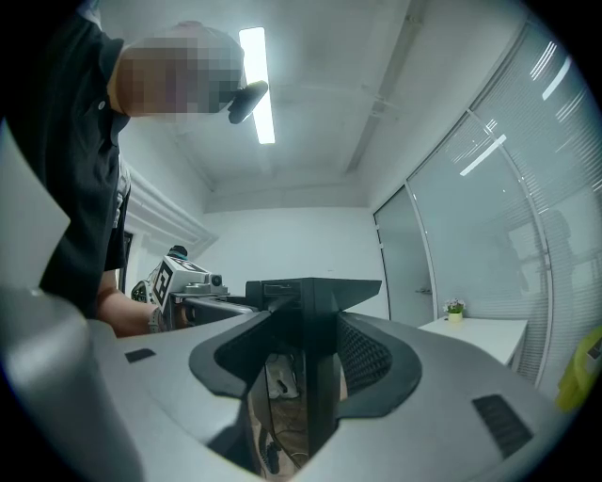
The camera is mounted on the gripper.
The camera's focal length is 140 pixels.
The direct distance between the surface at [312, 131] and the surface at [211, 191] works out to 2.35 m.
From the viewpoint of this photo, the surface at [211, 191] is 2.65 m away.
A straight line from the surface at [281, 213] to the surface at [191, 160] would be 1.91 m long.
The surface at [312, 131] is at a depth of 2.02 m.
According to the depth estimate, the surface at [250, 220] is 2.38 m from the camera.
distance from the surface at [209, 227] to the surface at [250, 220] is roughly 0.82 m
